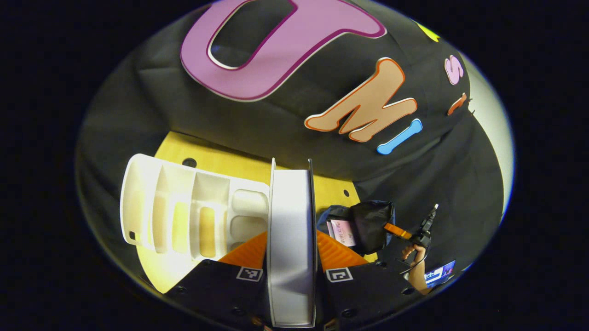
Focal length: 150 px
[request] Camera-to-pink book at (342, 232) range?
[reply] Approximately 58.5cm.
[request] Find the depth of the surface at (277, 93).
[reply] Somewhere near 26.8cm.
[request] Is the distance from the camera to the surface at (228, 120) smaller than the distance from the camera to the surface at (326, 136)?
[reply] Yep
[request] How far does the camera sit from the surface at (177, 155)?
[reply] 39.9cm.
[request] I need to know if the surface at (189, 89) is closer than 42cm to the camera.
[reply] Yep
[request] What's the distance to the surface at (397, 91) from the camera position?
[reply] Approximately 25.7cm.
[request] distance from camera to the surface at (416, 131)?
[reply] The depth is 48.6cm.
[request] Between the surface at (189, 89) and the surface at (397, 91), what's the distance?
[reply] ~49.1cm
